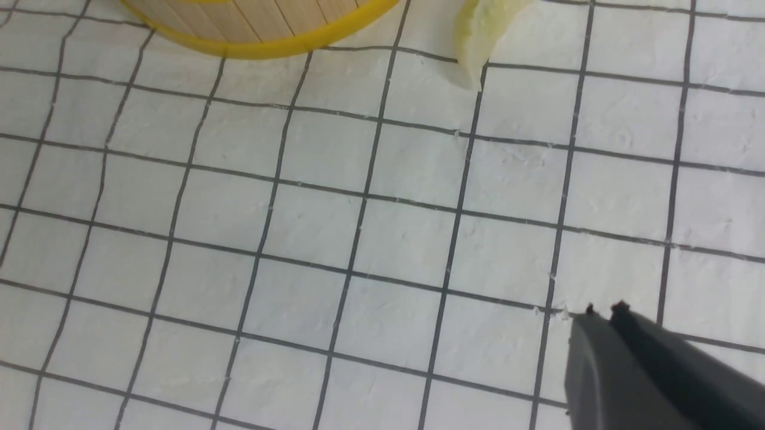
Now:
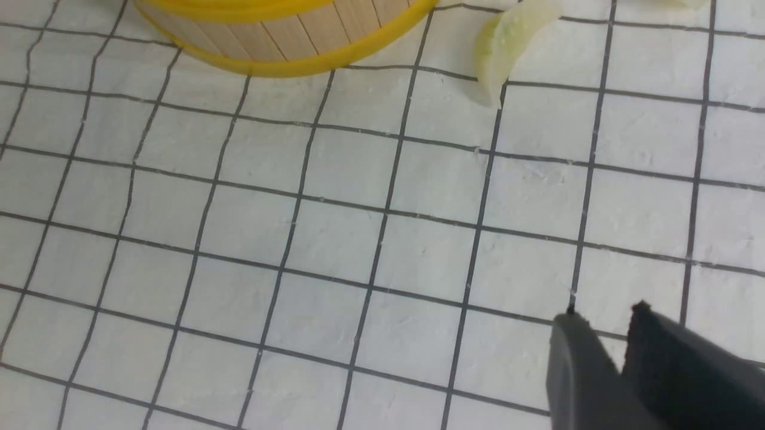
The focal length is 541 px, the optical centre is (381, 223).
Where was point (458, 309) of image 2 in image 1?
[437, 294]
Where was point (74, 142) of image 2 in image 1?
[44, 126]
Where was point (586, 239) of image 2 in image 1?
[565, 222]
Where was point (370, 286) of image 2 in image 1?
[349, 272]
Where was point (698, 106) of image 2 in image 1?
[678, 88]
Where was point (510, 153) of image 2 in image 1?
[490, 136]
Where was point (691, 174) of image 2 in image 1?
[671, 157]
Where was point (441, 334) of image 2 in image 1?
[421, 319]
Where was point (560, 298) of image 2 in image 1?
[540, 282]
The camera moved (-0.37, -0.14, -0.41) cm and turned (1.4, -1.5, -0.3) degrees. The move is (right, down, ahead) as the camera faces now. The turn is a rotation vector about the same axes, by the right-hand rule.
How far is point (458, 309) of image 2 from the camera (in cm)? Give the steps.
In image 1: (437, 294)
Lens distortion: small
With the camera's turn undone = (437, 294) rotated by (-1.4, 1.5, 0.3) degrees = (451, 308)
Disparity in x = 451 - 458 = -7 px, too small to triangulate
Estimated depth ≈ 26.5 cm
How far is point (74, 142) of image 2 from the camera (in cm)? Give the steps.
In image 1: (44, 126)
Lens distortion: small
With the camera's turn undone = (44, 126) rotated by (-1.4, 1.5, 0.3) degrees = (65, 139)
Disparity in x = 65 - 74 = -9 px, too small to triangulate
Estimated depth ≈ 32.9 cm
